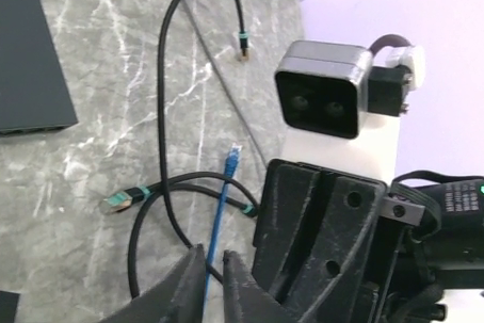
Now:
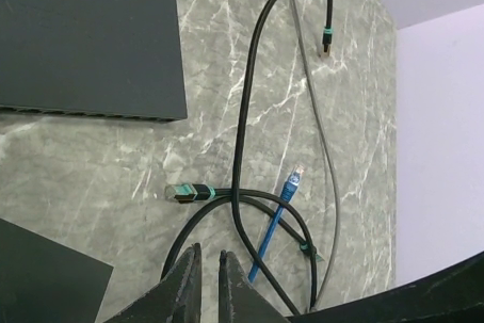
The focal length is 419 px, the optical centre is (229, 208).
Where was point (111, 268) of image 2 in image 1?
[17, 295]
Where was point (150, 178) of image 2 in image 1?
[52, 192]
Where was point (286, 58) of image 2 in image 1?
[184, 45]
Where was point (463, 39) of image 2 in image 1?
[362, 1]
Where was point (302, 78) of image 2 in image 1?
[206, 63]
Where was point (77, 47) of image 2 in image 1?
out of view
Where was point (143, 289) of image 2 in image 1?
[66, 309]
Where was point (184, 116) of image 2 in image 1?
[75, 121]
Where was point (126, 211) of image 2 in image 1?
[29, 232]
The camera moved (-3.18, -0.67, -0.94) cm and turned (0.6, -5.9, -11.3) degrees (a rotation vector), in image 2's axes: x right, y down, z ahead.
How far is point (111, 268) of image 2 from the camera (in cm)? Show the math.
Same point in image 1: (17, 295)
Lens distortion: small
With the camera's turn undone = (17, 295) rotated by (-0.6, 5.9, 11.3) degrees = (56, 258)
Shift in x = 56 - 111 = -55 px
Pixels from centre = 56 - 229 = -173 px
Depth = (focal length * move right - pixels from centre * move ahead) / shift = (419 * (-3.18) - (-173) * (-0.94)) / (-55) = (-1332.42 - 162.62) / (-55) = -1495.04 / (-55) = 27.2 cm
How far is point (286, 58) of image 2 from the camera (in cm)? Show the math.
Same point in image 1: (184, 45)
Lens distortion: small
With the camera's turn undone = (184, 45) rotated by (-0.6, 5.9, 11.3) degrees = (259, 49)
Shift in x = 259 - 286 = -27 px
Pixels from centre = 259 - 229 = 30 px
Depth = (focal length * move right - pixels from centre * move ahead) / shift = (419 * (-3.18) - 30 * (-0.94)) / (-27) = (-1332.42 - (-28.2)) / (-27) = -1304.22 / (-27) = 48.3 cm
